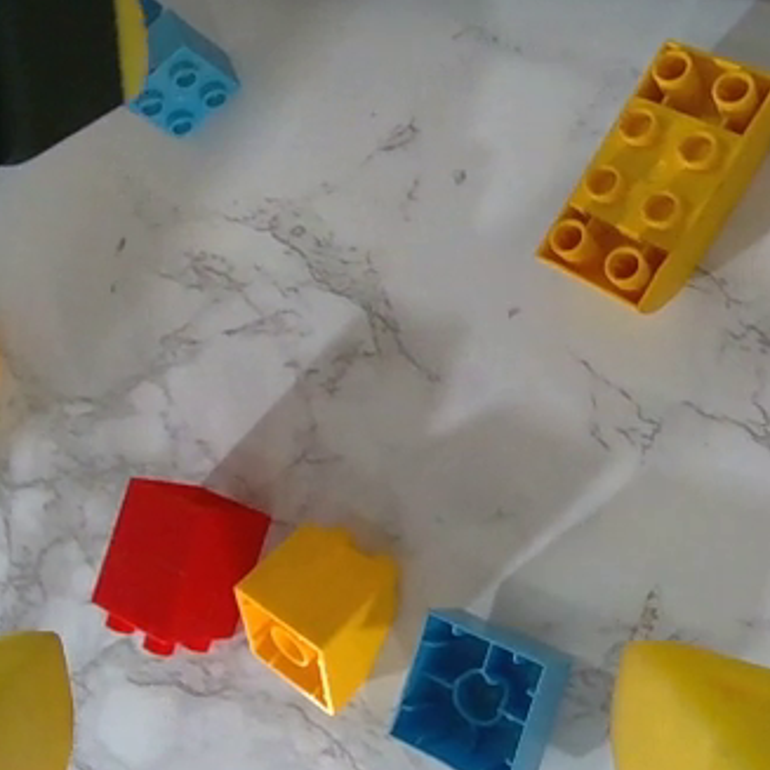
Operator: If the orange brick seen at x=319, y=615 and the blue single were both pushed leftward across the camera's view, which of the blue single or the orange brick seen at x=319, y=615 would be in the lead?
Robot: The orange brick.
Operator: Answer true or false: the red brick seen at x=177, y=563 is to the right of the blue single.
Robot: False.
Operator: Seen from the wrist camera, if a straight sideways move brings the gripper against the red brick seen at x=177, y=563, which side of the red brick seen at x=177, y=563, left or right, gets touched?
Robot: Right.
